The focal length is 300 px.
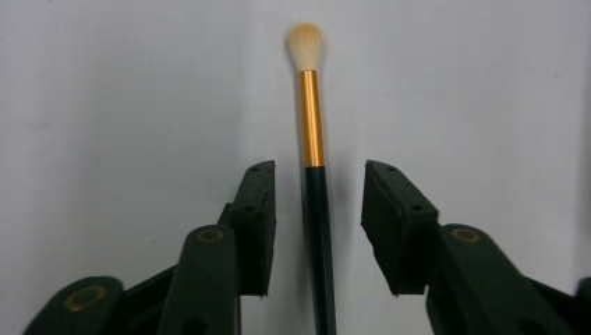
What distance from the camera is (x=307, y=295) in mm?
117

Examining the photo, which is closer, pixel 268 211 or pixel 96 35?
pixel 268 211

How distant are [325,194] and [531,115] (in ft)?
0.35

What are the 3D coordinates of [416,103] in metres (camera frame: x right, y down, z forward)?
(0.050, -0.026, 0.125)

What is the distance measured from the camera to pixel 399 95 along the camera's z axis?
4.88 inches

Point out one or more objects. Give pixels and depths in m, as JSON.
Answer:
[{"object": "white table", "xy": [105, 90], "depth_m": 0.102}, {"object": "brush", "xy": [311, 119], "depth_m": 0.111}]

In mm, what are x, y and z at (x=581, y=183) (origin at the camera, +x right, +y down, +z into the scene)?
(136, 8, 143)

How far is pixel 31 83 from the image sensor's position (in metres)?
0.10

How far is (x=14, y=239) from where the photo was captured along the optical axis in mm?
97

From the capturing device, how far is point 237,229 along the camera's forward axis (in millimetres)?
68

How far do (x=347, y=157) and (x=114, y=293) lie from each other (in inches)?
3.51

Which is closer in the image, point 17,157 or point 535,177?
point 17,157

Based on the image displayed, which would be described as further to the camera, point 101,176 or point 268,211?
point 101,176

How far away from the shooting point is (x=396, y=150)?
0.407 ft

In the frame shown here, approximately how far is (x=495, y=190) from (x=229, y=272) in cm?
12.9

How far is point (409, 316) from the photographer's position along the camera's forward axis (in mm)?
125

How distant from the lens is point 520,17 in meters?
0.14

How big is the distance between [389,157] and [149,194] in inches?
3.62
